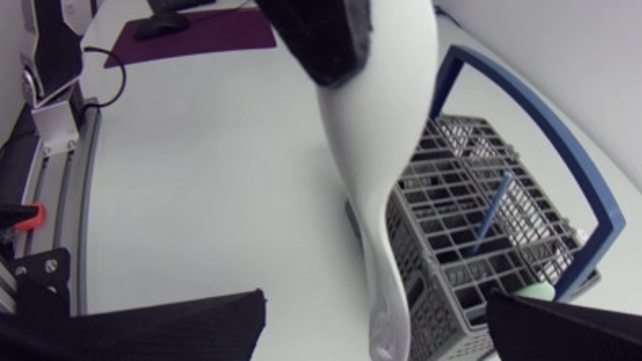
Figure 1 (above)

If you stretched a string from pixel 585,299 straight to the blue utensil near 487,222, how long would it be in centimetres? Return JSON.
{"result_cm": 25.0}
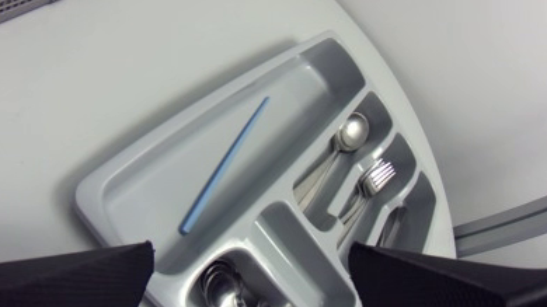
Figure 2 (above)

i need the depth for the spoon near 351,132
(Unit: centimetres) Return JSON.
{"result_cm": 39.1}
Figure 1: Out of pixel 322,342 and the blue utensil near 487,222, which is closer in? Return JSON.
{"result": "blue utensil near 487,222"}
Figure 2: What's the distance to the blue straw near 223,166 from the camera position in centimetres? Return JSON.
{"result_cm": 26.6}
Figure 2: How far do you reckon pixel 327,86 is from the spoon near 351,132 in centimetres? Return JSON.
{"result_cm": 7.6}
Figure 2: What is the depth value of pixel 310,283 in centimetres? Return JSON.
{"result_cm": 26.8}
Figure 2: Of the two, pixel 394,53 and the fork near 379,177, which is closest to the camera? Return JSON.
{"result": "fork near 379,177"}
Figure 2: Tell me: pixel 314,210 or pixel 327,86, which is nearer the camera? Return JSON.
{"result": "pixel 314,210"}
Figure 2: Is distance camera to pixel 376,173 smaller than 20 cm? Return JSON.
{"result": false}
